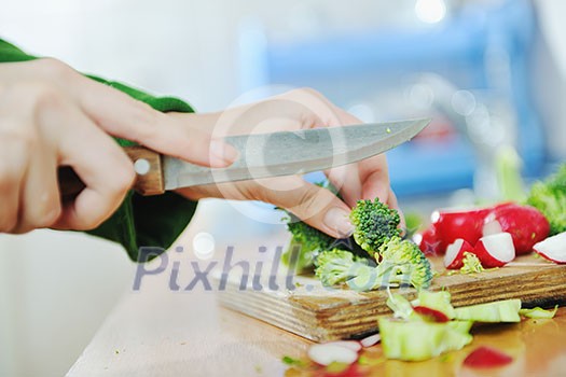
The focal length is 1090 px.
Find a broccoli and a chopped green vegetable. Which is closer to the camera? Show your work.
Broccoli: at (313, 243), depth ≈ 70.5 cm
Chopped green vegetable: at (419, 339), depth ≈ 55.5 cm
Depths: 55.5 < 70.5
Closer: chopped green vegetable
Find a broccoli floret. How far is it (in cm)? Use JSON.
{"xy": [396, 267], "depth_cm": 62.0}
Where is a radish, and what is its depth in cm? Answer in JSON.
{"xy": [518, 225], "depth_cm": 70.9}
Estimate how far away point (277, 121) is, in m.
0.709
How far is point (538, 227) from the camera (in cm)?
71.6
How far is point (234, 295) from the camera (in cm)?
71.6
